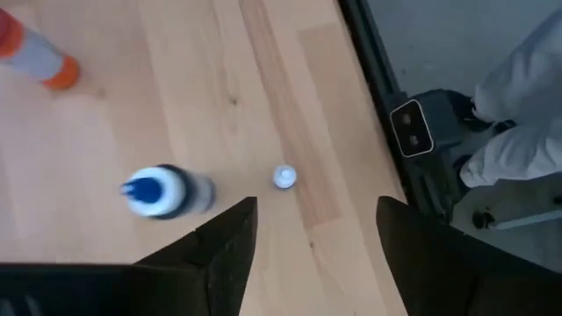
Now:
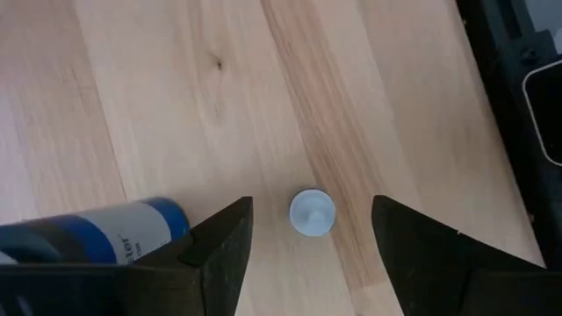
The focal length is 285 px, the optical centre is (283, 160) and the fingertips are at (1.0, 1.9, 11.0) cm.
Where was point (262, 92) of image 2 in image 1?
[258, 118]
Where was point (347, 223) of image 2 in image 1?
[303, 187]
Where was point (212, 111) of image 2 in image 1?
[230, 128]
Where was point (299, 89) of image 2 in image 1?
[278, 117]
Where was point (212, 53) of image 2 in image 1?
[230, 96]
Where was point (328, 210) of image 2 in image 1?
[292, 174]
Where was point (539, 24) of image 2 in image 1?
[403, 88]
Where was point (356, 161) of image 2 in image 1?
[309, 154]
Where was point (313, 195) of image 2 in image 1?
[285, 167]
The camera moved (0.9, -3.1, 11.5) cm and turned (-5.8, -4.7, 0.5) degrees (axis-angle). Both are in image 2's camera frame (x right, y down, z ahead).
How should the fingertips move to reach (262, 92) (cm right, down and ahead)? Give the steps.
Match in image 1: (258, 118)
Lens distortion: small
Without the rotation = (258, 118) rotated by (5.8, 4.7, -0.5) degrees = (281, 88)
Disparity in x = 281 - 262 = 19 px
Pixels from centre = 281 - 283 = -2 px
Depth = (focal length · move right - pixels from centre · move ahead) / disparity = (285 · 0.9 - (-2) · 11.5) / 19 = (256.5 - (-23)) / 19 = 279.5 / 19 = 14.7 cm
Right of the camera = (x - centre x) · depth / focal length = (262 - 283) · 14.7 / 285 = -1.1 cm
Down from the camera = (y - centre y) · depth / focal length = (92 - 160) · 14.7 / 285 = -3.5 cm
Offset = (right, down, depth) - fingertips = (-1.1, -3.5, 14.7) - (1.0, 1.9, 11.0) = (-2.1, -5.4, 3.7) cm
Between the fingers? no
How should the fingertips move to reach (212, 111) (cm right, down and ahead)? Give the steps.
Match in image 1: (230, 128)
Lens distortion: small
Without the rotation = (230, 128) rotated by (5.8, 4.7, -0.5) degrees = (253, 99)
Disparity in x = 253 - 212 = 41 px
Pixels from centre = 253 - 283 = -30 px
Depth = (focal length · move right - pixels from centre · move ahead) / disparity = (285 · 0.9 - (-30) · 11.5) / 41 = (256.5 - (-345)) / 41 = 601.5 / 41 = 14.7 cm
Right of the camera = (x - centre x) · depth / focal length = (212 - 283) · 14.7 / 285 = -3.7 cm
Down from the camera = (y - centre y) · depth / focal length = (111 - 160) · 14.7 / 285 = -2.5 cm
Offset = (right, down, depth) - fingertips = (-3.7, -2.5, 14.7) - (1.0, 1.9, 11.0) = (-4.7, -4.4, 3.7) cm
Between the fingers? no
